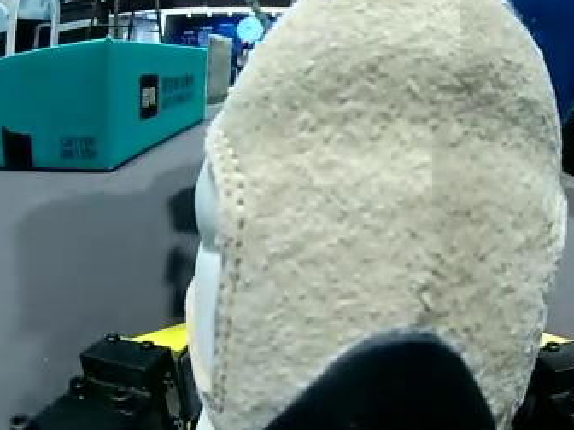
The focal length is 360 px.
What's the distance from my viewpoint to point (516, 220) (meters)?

Looks like 0.046 meters.

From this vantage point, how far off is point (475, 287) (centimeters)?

I'd estimate 4.5 centimeters.

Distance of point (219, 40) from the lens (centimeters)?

About 568.0 centimeters.

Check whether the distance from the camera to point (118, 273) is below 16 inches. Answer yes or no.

yes

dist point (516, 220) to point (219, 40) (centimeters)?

~649.9 centimeters

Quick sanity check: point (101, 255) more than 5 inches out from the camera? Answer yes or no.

yes

